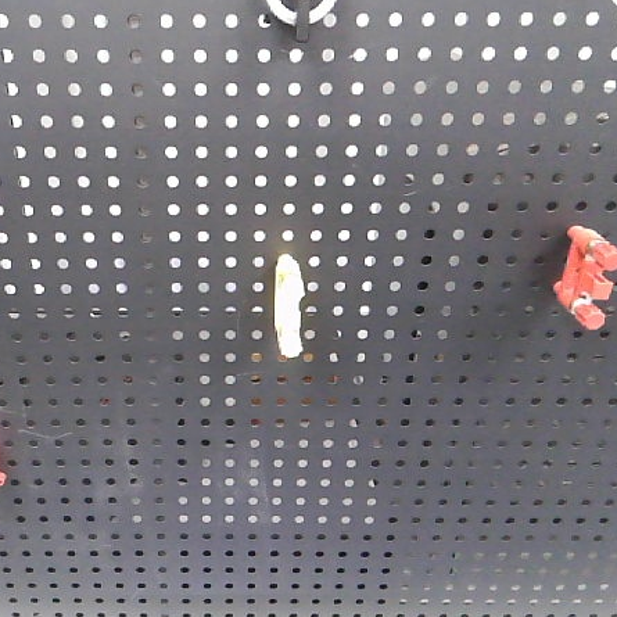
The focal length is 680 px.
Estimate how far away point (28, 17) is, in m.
0.33
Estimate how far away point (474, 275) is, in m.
0.39
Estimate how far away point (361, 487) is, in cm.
45.5
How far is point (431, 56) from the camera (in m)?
0.34
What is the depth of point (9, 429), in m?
0.44
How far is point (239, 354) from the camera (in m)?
0.41
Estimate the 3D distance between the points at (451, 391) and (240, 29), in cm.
24.8
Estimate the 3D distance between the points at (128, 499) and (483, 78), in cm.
33.4
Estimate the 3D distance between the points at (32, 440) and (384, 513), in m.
0.24
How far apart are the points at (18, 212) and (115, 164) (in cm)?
6.0
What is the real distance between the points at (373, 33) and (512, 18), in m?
0.07
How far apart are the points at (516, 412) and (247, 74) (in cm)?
26.7
